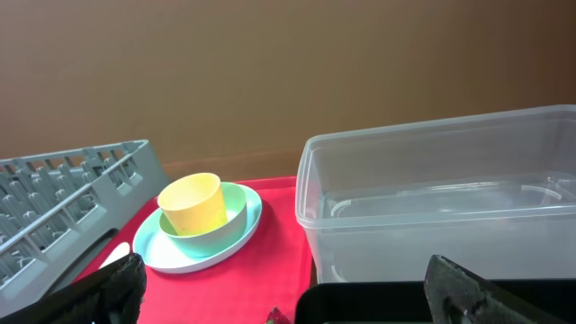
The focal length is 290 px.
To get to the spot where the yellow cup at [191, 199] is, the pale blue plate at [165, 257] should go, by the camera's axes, 1.7 in right, 3.1 in up and 1.1 in back.
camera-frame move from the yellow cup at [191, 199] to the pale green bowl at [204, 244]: 0.7 in right, 2.1 in down and 0.1 in back
